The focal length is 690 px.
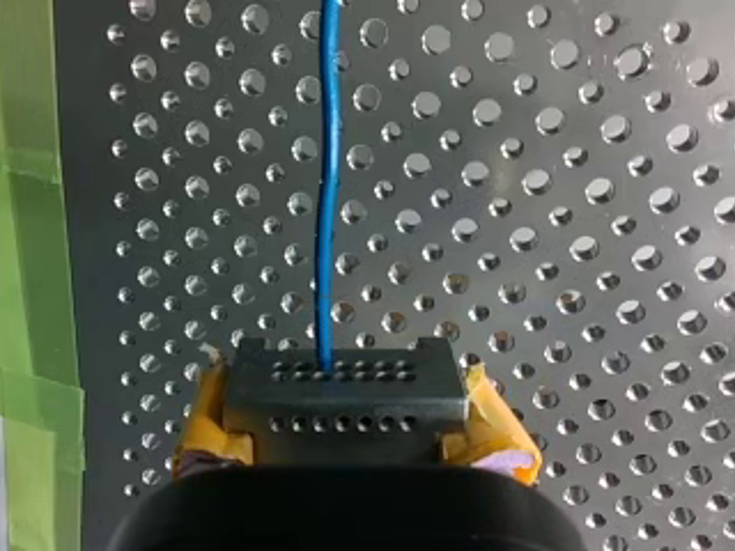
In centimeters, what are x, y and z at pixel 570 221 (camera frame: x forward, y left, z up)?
(23.7, -6.8, 1.8)

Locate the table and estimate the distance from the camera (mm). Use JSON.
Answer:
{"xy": [586, 230], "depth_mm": 238}

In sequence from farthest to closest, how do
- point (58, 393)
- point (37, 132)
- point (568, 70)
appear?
point (58, 393) > point (37, 132) > point (568, 70)

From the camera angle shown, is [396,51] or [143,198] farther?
[143,198]

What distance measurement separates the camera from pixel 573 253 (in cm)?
24.2

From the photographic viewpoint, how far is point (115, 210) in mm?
265

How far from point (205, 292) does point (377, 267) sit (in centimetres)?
7.1

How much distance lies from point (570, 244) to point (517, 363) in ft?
0.162

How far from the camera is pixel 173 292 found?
274mm

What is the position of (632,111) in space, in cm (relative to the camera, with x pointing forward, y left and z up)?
(22.2, -8.2, 5.1)

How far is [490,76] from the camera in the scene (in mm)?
225

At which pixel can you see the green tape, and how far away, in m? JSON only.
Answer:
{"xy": [14, 230], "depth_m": 0.276}

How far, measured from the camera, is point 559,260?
9.57 inches

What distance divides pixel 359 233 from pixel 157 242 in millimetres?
81

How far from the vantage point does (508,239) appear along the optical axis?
243 millimetres

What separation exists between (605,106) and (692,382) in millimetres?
103

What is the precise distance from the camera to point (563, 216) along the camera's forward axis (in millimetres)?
241

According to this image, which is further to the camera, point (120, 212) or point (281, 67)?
point (120, 212)

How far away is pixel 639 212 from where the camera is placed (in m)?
0.233
